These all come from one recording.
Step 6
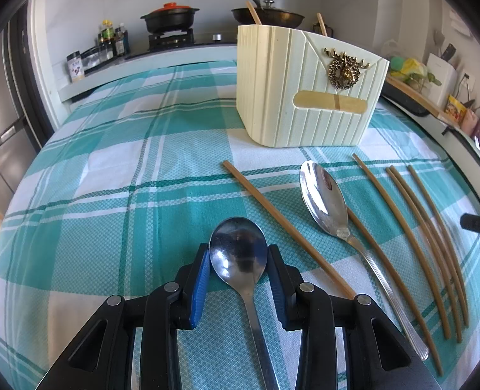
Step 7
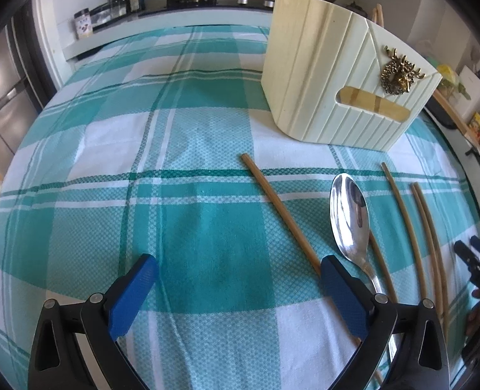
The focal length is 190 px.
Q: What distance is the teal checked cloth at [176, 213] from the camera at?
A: 12.4 centimetres
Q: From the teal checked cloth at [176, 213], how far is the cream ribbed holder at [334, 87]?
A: 14.3 centimetres
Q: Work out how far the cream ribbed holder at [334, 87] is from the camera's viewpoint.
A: 11.5 centimetres
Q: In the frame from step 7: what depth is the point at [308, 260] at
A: 11.6 centimetres
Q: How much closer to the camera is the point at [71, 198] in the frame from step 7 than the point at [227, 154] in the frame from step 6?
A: 7.1 centimetres
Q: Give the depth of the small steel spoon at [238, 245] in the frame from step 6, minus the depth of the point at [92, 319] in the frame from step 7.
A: 6.2 centimetres
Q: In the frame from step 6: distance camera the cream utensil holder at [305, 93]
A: 15.6 centimetres
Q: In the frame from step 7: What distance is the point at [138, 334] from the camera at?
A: 8.2 centimetres
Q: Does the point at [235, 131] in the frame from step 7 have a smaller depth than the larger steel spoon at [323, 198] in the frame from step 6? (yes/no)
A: no
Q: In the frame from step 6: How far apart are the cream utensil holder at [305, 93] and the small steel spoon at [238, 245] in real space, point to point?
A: 14.5 centimetres
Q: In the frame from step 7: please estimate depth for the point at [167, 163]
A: 14.2 centimetres
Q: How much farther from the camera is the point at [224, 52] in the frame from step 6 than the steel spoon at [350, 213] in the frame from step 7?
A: 35.5 centimetres
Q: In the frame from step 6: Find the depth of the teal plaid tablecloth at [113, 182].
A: 16.3 centimetres
